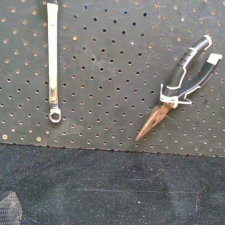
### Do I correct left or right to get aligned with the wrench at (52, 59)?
left

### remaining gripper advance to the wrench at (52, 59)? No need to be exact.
9 in

